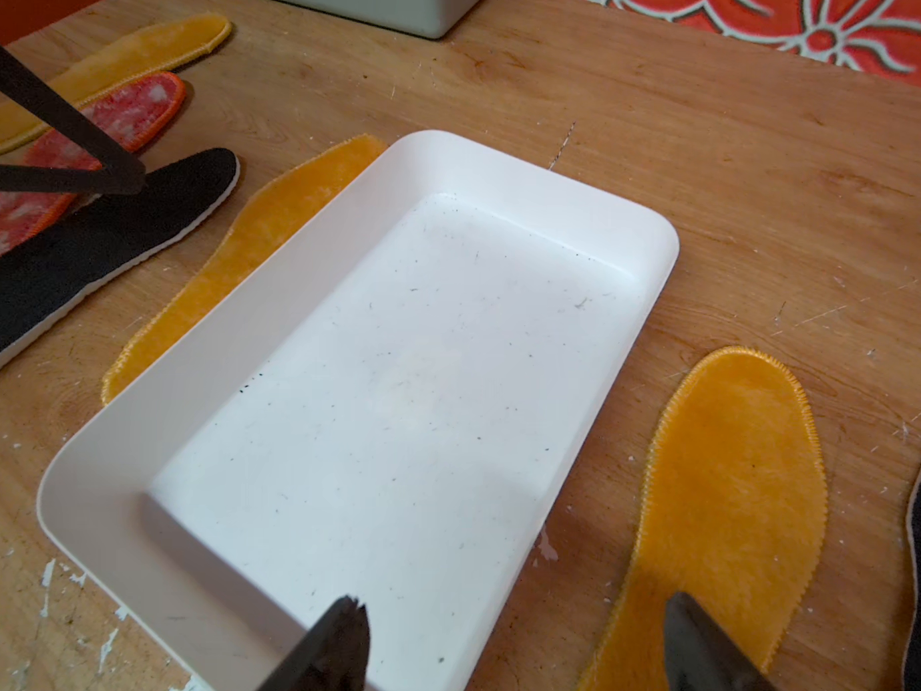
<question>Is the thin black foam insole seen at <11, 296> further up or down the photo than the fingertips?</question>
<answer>up</answer>
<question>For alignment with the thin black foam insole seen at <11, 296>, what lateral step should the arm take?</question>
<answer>left by 0.304 metres</answer>
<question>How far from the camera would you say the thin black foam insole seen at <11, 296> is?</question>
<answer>0.270 metres</answer>
